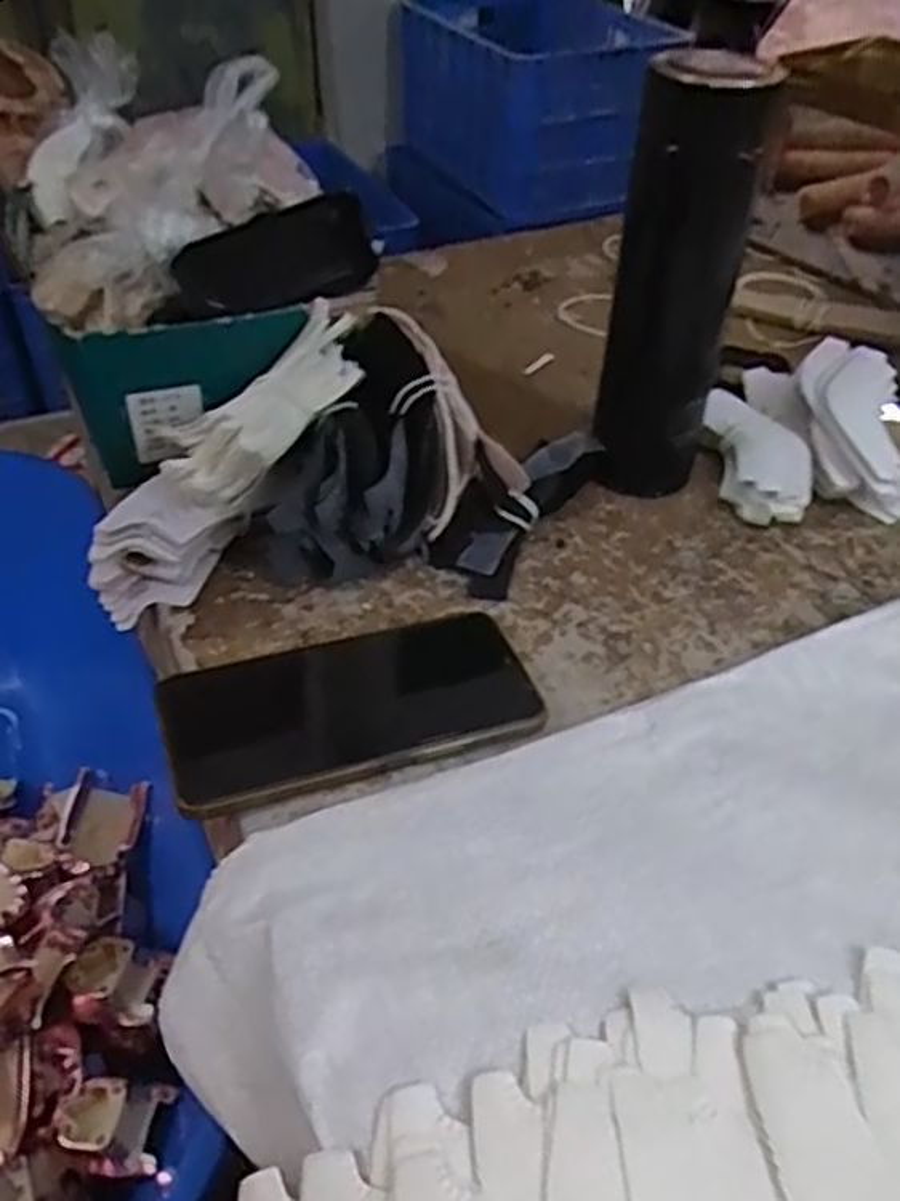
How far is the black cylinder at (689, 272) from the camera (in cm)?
51.1
